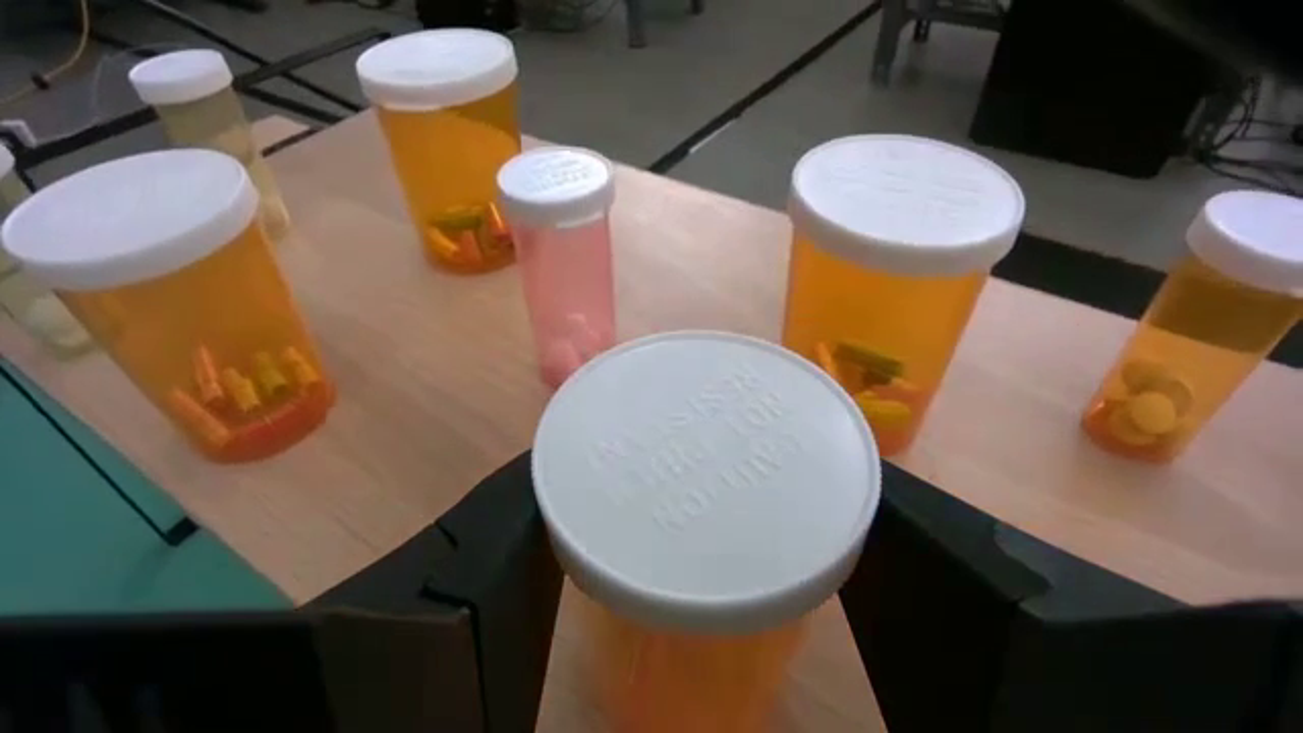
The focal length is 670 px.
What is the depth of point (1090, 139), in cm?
207.0
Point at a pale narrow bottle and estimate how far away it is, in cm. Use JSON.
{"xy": [202, 123], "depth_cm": 21.0}
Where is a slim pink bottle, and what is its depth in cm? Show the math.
Position in the image: (560, 257)
Endpoints: (519, 267), (612, 265)
Size in pixels = sqrt((612 - 519)^2 + (267 - 265)^2) = 93 px
Real size: about 2.2 cm
Distance = focal length * real size / size in pixels = 670 * 2.2 / 93 = 15.8 cm
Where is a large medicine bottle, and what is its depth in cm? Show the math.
Position in the image: (701, 540)
Endpoints: (548, 531), (868, 531)
Size in pixels = 868 - 548 = 320 px
Real size: about 3.8 cm
Distance = focal length * real size / size in pixels = 670 * 3.8 / 320 = 8.0 cm
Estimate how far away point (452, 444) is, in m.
0.172
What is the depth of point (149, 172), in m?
0.146
